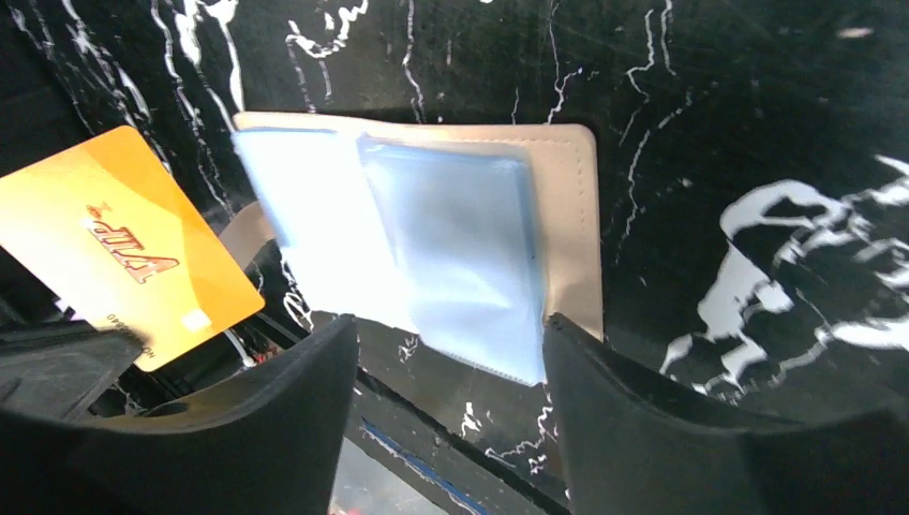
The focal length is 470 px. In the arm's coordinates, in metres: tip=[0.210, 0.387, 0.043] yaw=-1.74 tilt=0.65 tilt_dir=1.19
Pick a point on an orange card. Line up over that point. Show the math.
Orange card: pixel (105, 231)
Spot straight below the gripper: (481, 288)
Gap right in the image ≈ -0.113 m
Gap up in the image ≈ 0.014 m
Image right, in the arm's axes = (cos(yaw), sin(yaw)) = (cos(-1.74), sin(-1.74)) = (-0.168, -0.986)
Image up, in the arm's axes = (-sin(yaw), cos(yaw)) = (0.986, -0.168)
Move = gap right × image right + gap up × image up = -0.113 × (-0.168, -0.986) + 0.014 × (0.986, -0.168) = (0.033, 0.109) m
Target = tip + move = (0.210, 0.387) + (0.033, 0.109) = (0.243, 0.496) m
Length of the move = √(0.033² + 0.109²) = 0.114 m
Lined up to begin with (within 0.02 m)? 0.114 ≥ 0.02, so no
